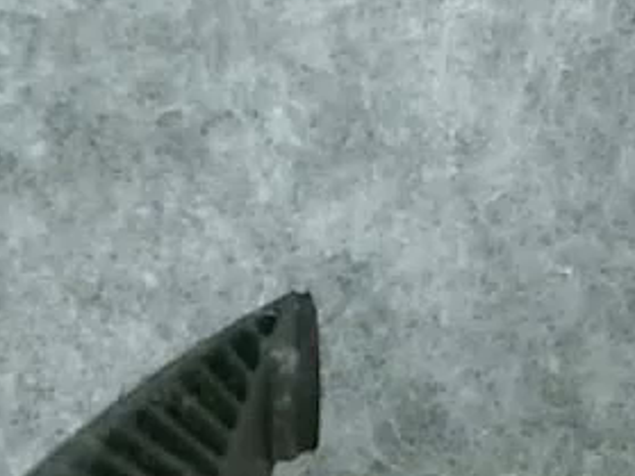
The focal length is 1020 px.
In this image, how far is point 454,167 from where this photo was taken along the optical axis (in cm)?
13.5

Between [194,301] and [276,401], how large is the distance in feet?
0.079

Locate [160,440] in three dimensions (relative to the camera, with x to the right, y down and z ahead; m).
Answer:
(-0.014, 0.019, 0.099)

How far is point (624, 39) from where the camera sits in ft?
0.451

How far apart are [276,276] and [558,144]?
0.042m

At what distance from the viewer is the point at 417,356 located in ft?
0.444

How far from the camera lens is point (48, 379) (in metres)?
0.128

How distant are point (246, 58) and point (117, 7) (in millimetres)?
17

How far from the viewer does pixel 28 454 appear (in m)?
0.128

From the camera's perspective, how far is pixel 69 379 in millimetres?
128

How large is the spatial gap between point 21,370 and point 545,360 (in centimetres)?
6.7

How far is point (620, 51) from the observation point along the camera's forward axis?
0.137 m

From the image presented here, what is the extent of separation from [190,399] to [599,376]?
64 millimetres

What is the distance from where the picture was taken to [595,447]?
140 millimetres

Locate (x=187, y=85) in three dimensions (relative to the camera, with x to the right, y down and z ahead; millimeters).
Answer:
(-16, -19, 128)

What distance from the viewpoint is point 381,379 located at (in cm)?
13.5

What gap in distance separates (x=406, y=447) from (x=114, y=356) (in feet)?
0.128

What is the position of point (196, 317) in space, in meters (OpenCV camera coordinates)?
(-0.015, 0.010, 0.130)
